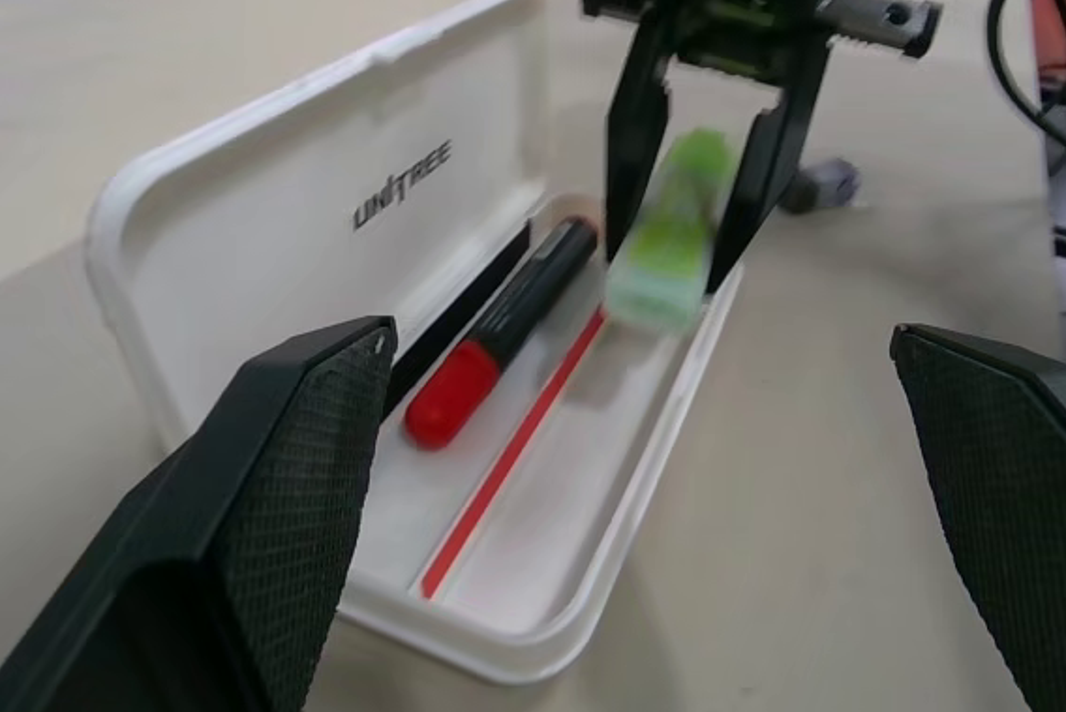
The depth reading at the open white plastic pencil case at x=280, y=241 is 18 centimetres.
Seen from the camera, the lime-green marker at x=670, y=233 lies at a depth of 23 centimetres.
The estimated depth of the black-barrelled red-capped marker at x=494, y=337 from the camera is 24 centimetres.
